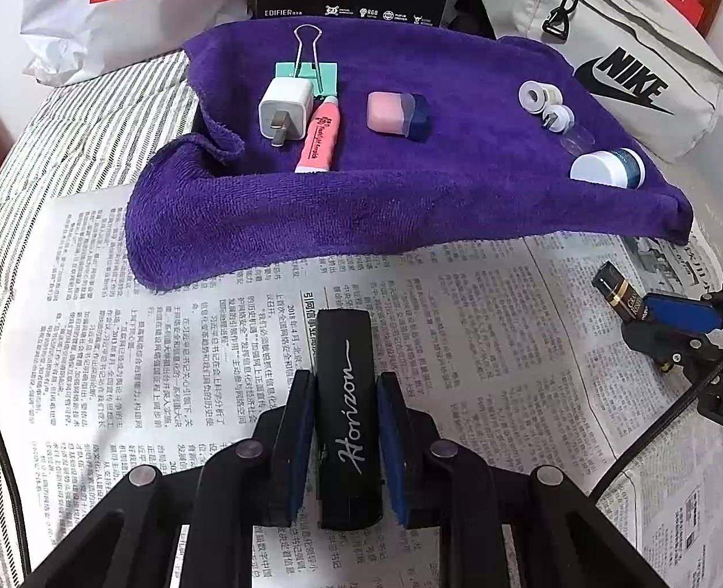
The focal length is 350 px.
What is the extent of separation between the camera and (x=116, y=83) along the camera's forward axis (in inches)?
8.38

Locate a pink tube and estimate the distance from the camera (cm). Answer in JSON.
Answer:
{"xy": [318, 139], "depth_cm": 16.9}

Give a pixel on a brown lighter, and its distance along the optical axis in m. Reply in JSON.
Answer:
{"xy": [614, 291], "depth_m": 0.163}

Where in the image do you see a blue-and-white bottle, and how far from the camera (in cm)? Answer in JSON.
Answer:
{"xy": [607, 169], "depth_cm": 17.3}

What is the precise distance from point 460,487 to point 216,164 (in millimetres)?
146

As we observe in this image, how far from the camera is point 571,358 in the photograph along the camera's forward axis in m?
0.148

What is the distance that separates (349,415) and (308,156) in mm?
120

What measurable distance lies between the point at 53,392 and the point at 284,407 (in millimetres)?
106

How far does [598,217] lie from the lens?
0.582 ft

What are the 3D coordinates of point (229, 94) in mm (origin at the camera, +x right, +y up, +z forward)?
(-76, 117, 171)

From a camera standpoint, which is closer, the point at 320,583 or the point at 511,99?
the point at 320,583

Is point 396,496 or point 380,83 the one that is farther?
point 380,83

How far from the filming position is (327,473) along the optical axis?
10.0 centimetres

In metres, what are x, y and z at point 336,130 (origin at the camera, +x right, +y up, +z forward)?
(-0.013, 0.089, 0.176)

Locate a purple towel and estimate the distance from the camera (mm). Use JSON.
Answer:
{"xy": [407, 205], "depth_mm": 140}

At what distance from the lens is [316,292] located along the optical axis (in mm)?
145

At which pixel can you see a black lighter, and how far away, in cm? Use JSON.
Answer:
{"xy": [348, 411], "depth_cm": 11.0}

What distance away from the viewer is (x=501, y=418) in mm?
129

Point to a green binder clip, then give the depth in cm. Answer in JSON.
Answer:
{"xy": [307, 70], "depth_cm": 19.7}

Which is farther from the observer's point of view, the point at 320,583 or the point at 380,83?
the point at 380,83

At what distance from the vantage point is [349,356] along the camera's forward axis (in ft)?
0.400

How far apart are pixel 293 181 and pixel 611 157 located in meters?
0.208

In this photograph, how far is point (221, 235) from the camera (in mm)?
128
